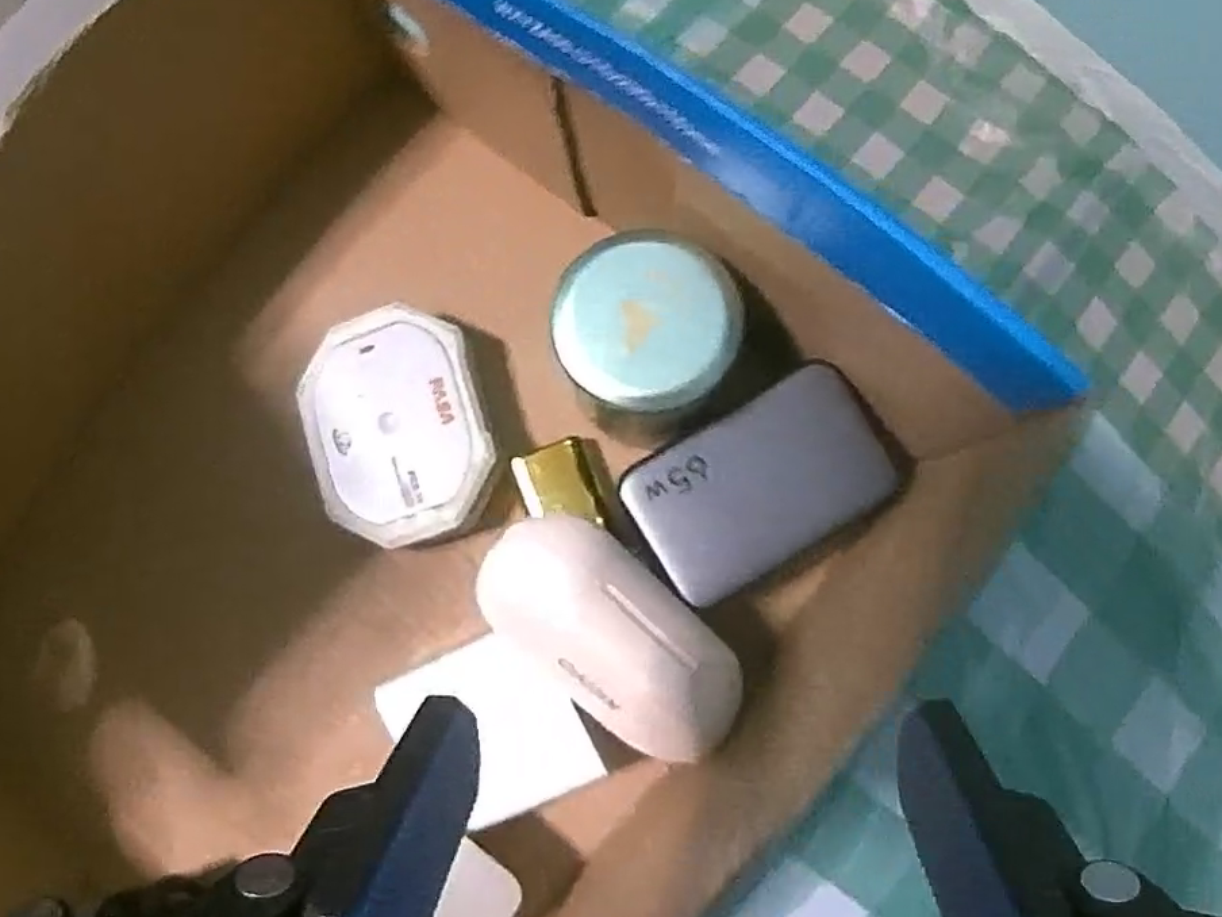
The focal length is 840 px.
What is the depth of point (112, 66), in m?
0.148
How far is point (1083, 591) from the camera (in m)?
0.245
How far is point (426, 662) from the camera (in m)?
0.237
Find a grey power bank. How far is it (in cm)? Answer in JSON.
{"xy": [757, 484], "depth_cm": 20.5}
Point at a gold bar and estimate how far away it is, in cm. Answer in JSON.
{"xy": [564, 478], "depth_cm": 23.3}
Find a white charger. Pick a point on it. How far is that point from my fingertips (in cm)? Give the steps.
Where the fingertips would meet: at (695, 738), depth ≈ 12.9 cm
White charger: at (507, 748), depth ≈ 20.9 cm
Forward = object depth - fingertip depth = 20.9 - 12.9 = 8.0 cm
Right of the fingertips ≈ -4.8 cm
Down from the fingertips ≈ 2.6 cm
Total distance = √(forward² + right² + down²) = √(8.0² + (-4.8)² + 2.6²) = 9.7 cm
